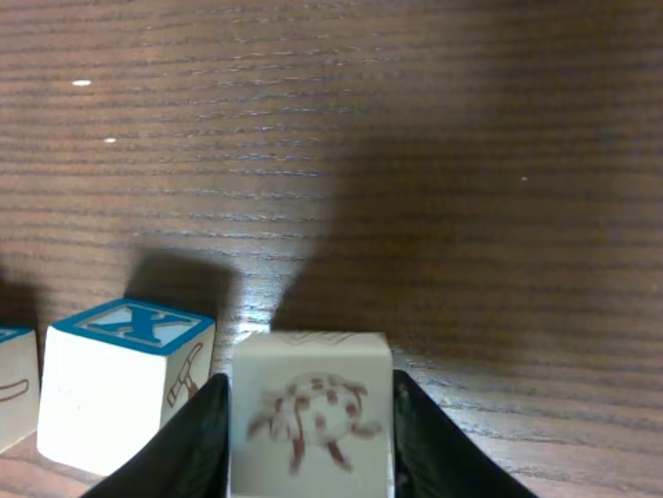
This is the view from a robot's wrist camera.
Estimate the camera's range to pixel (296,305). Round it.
About 12 centimeters.
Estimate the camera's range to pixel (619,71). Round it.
About 10 centimeters.
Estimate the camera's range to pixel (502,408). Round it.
About 11 centimeters.
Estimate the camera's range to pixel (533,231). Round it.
About 11 centimeters.
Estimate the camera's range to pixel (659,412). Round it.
About 11 centimeters.
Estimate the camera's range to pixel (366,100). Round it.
About 11 centimeters.
